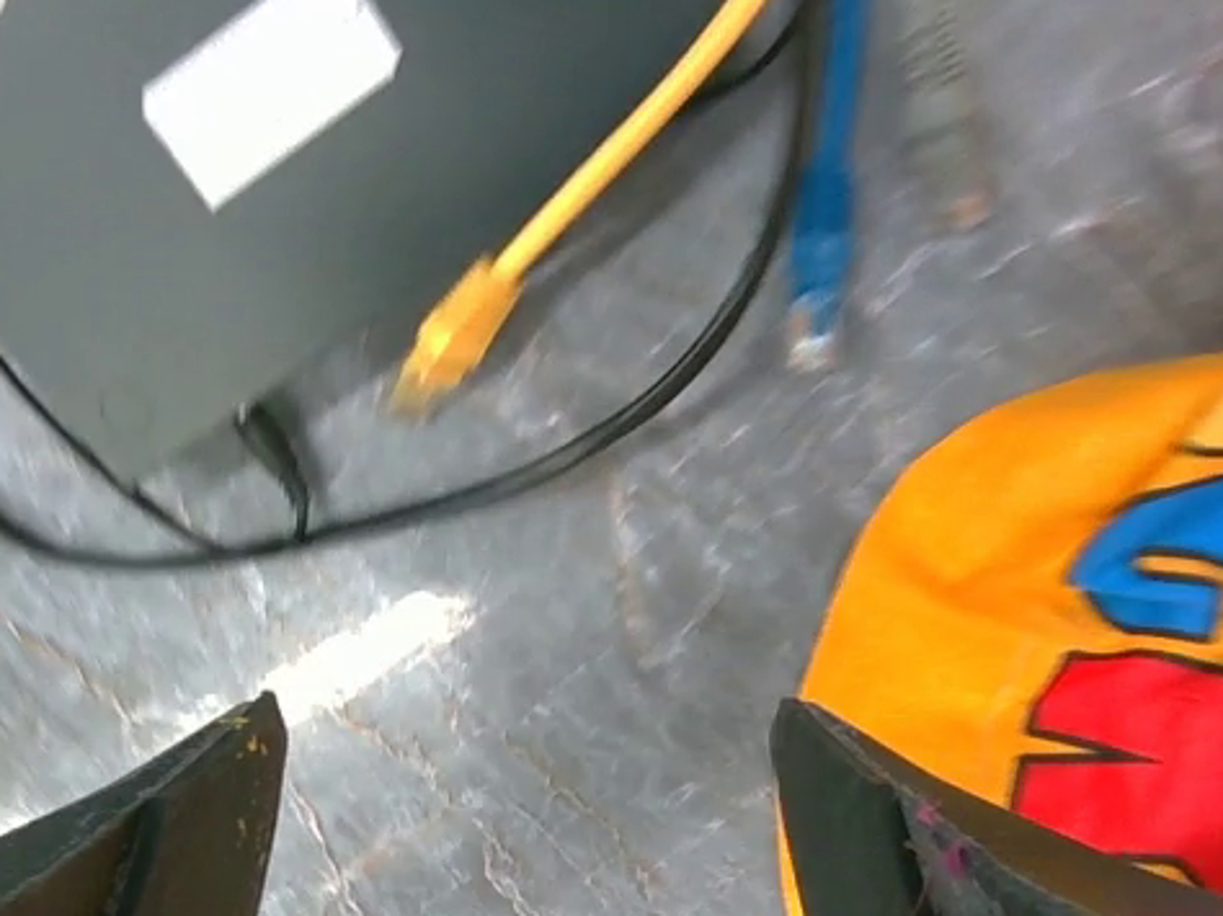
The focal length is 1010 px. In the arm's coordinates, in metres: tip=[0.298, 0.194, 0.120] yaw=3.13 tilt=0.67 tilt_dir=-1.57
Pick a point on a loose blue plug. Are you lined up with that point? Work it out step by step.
Loose blue plug: pixel (826, 261)
Going straight down, the gripper lands at: (535, 594)
Gap right in the image ≈ 0.065 m
Gap up in the image ≈ 0.078 m
Image right, in the arm's axes = (cos(yaw), sin(yaw)) = (cos(3.13), sin(3.13)) = (-1.000, 0.012)
Image up, in the arm's axes = (-sin(yaw), cos(yaw)) = (-0.012, -1.000)
Move = gap right · image right + gap up · image up = 0.065 · (-1.000, 0.012) + 0.078 · (-0.012, -1.000) = (-0.066, -0.077) m
New position = tip + move = (0.298, 0.194) + (-0.066, -0.077) = (0.232, 0.117) m
Length of the move = √((-0.066)² + (-0.077)²) = 0.101 m
Lined up (within 0.02 m)? 0.101 ≥ 0.02, so no
